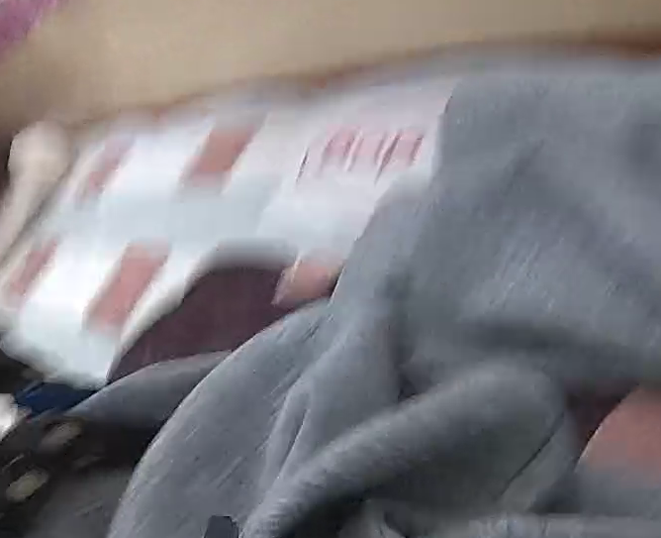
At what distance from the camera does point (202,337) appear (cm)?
Approx. 40.6 centimetres
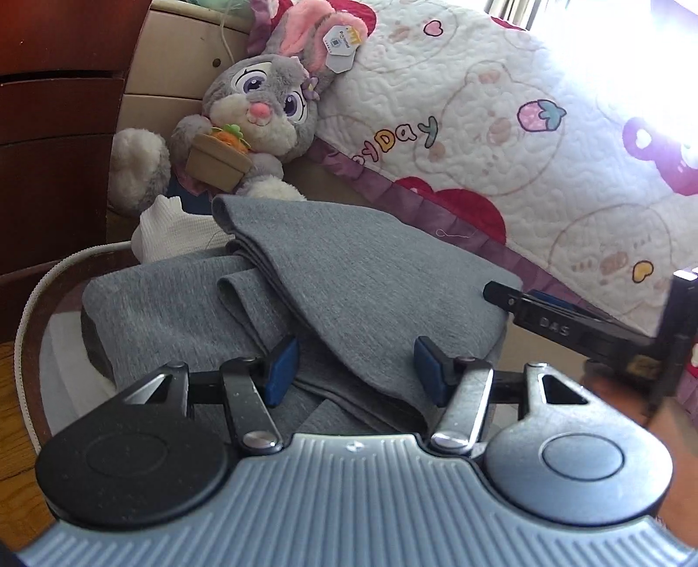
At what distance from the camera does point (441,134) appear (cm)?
Approx. 45.8 centimetres
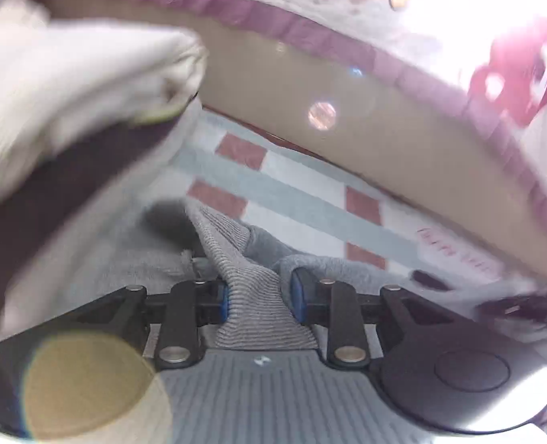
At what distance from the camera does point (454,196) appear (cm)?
Approx. 48.8 centimetres
